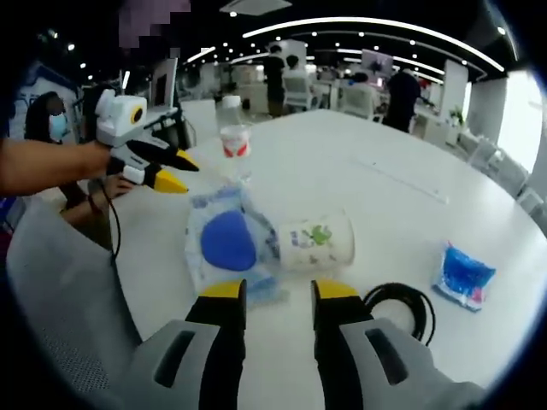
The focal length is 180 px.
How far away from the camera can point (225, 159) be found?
470 mm

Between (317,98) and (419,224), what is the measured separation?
10.475 feet

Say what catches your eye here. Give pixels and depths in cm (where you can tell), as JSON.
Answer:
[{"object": "table", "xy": [376, 162], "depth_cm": 44.8}, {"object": "coiled black cable", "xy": [400, 307]}, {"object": "small blue packet", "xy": [464, 273]}, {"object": "red label", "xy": [233, 145], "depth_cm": 31.4}, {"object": "grey chair", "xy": [51, 299]}, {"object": "printed paper cup", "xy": [316, 242], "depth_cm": 18.1}]

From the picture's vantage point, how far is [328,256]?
18.1cm

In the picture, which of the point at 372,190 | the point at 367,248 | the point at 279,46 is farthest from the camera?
the point at 279,46

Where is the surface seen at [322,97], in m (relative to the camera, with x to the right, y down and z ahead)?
(0.849, -1.958, 2.950)

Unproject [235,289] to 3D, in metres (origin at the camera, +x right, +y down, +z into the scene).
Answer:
(-0.023, 0.049, 0.091)

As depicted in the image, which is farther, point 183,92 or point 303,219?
point 183,92

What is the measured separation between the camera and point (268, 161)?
451 mm

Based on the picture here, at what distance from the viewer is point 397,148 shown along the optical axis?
554 millimetres

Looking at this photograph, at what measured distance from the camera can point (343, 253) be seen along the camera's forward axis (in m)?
0.179

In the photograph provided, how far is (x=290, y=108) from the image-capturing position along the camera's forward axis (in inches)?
109.04

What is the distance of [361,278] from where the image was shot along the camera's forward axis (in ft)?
0.658

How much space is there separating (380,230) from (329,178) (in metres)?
0.164

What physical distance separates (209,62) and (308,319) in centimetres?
559.2

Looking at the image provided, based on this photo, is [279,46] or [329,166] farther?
[279,46]

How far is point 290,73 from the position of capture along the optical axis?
2298 mm

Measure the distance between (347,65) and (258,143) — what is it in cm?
396.8
